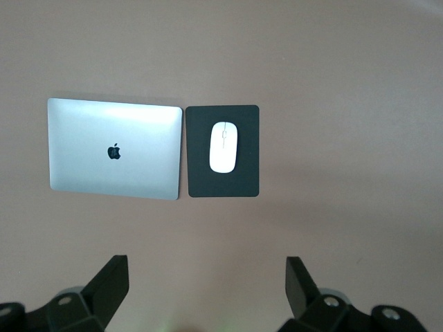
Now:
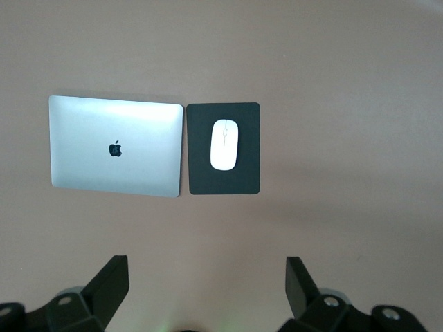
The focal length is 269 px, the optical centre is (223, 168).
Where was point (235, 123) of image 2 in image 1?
[234, 125]
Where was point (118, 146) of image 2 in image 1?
[117, 148]
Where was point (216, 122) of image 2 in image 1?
[215, 125]
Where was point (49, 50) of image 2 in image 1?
[48, 52]
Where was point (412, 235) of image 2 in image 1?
[412, 237]
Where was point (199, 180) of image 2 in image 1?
[198, 182]
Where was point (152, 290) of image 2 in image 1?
[151, 293]
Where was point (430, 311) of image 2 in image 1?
[430, 314]
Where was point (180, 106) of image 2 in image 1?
[179, 108]
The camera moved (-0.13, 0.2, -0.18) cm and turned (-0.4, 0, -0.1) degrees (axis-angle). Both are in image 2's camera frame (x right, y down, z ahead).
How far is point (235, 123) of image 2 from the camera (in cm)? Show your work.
In image 1: (234, 125)
Lens distortion: small
Corrected for the turn = (234, 125) rotated by (0.4, 0, 0.1) degrees = (234, 123)
Shift in x = 234 - 235 = -1 px, too small to triangulate
Depth by eye: about 59.1 cm
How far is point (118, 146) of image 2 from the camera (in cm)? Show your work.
In image 1: (117, 148)
Lens distortion: small
Corrected for the turn = (117, 148) rotated by (0.4, 0, 0.1) degrees = (117, 146)
Shift in x = 117 - 118 = -1 px, too small to triangulate
Depth by eye: about 60.7 cm
